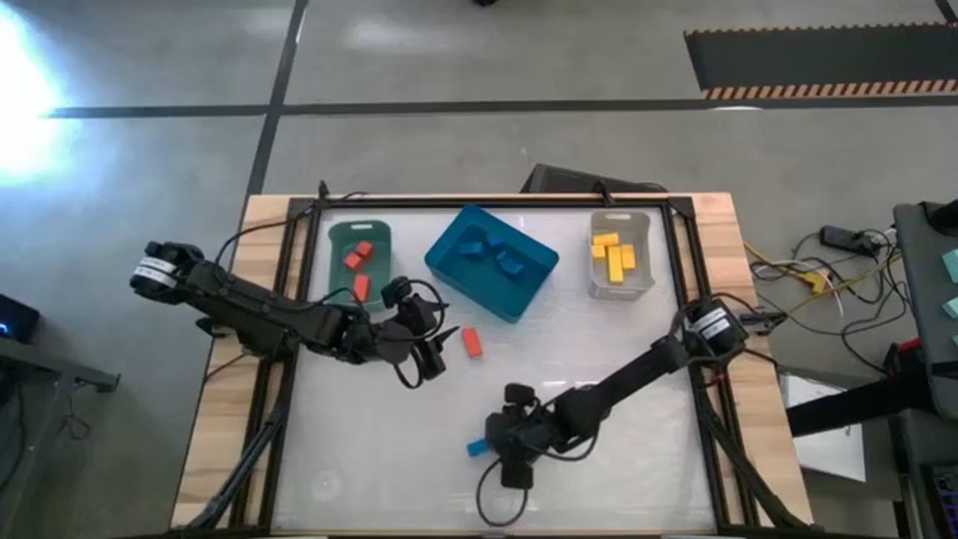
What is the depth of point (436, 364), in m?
0.80
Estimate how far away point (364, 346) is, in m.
0.71
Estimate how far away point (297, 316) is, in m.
0.72
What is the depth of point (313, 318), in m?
0.73
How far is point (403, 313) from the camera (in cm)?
78.8
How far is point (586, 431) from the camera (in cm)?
72.9
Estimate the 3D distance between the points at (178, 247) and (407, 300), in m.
0.35
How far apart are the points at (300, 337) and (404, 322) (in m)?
0.16
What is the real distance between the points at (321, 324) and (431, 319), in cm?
17.2
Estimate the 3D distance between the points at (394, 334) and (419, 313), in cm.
7.1
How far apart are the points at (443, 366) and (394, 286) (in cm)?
16.4
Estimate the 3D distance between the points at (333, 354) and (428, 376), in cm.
17.3
